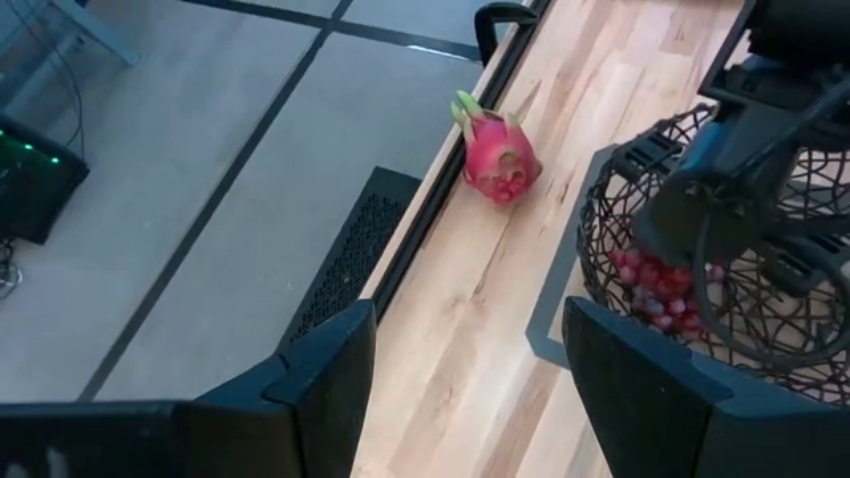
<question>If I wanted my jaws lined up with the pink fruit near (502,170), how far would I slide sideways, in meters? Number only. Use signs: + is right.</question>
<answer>0.077</answer>
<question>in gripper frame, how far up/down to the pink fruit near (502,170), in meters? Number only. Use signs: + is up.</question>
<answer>-0.039</answer>
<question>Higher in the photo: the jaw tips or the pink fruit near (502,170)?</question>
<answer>the pink fruit near (502,170)</answer>
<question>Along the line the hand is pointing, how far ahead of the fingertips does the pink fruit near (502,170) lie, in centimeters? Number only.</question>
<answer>42.1</answer>
